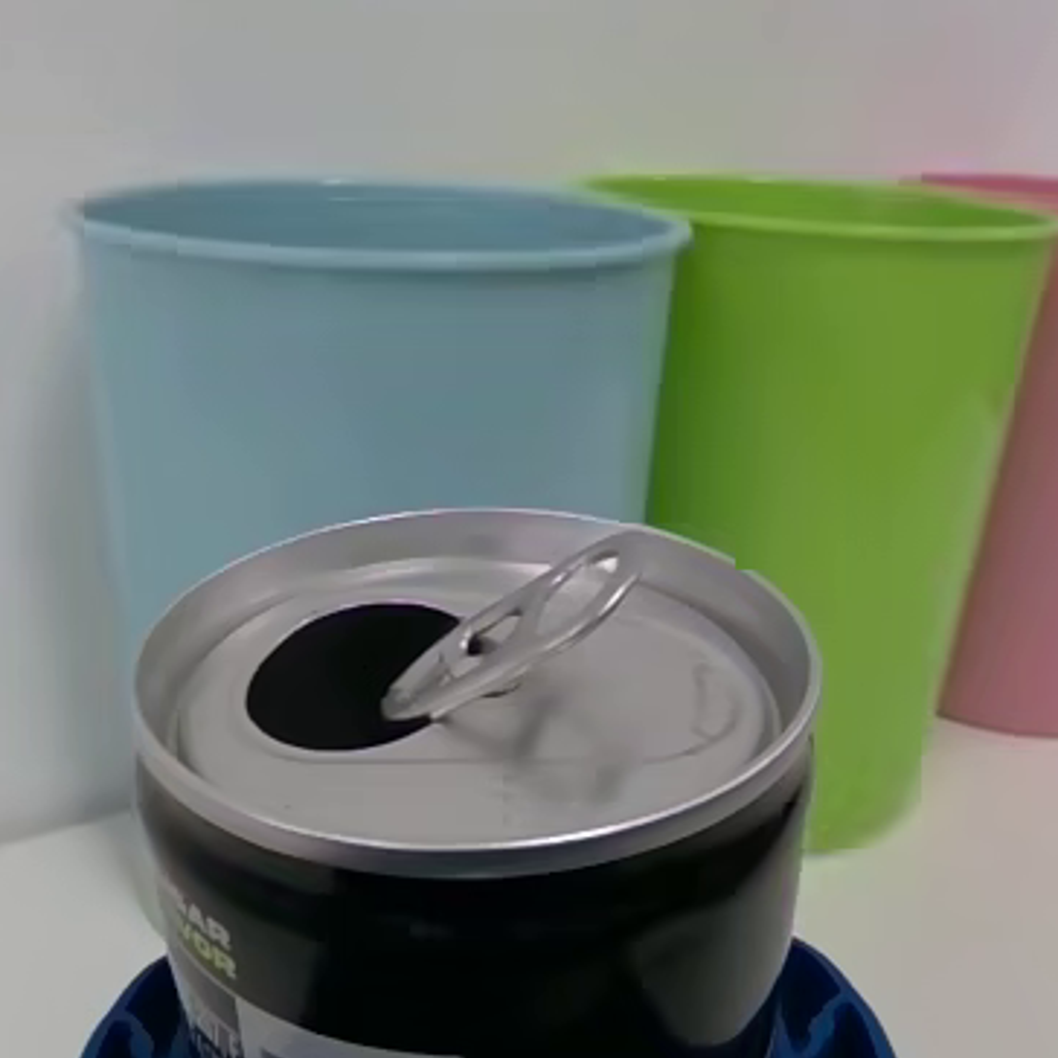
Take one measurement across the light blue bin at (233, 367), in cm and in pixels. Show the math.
Actual size ≈ 14.4 cm
Opposite edges: (102, 427), (660, 362)
Apparent size = √((660 - 102)² + (427 - 362)²) = 562 px
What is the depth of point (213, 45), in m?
0.35
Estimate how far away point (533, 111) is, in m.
0.41
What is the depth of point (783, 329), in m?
0.34
